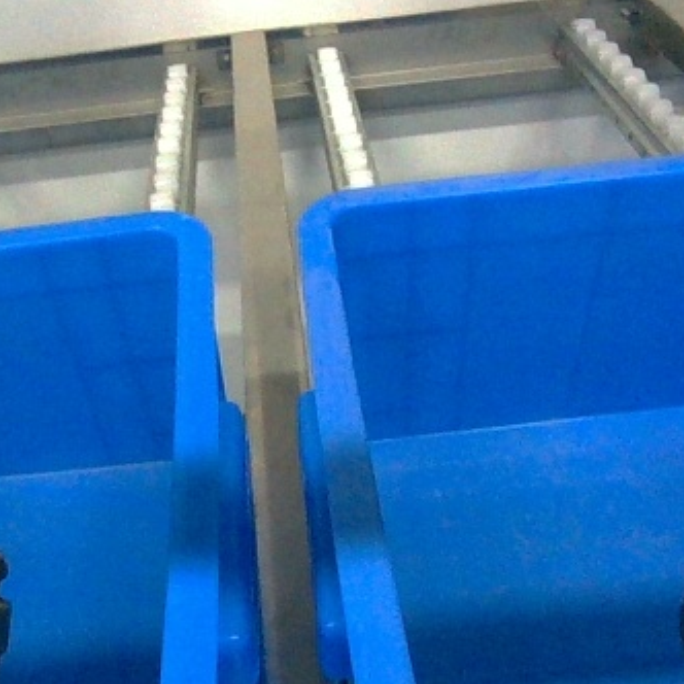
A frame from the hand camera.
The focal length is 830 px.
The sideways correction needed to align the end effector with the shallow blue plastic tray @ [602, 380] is 0.17 meters right.
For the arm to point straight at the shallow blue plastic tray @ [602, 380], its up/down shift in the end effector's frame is 0.14 meters down.
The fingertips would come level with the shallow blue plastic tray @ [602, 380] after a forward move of 0.33 meters.
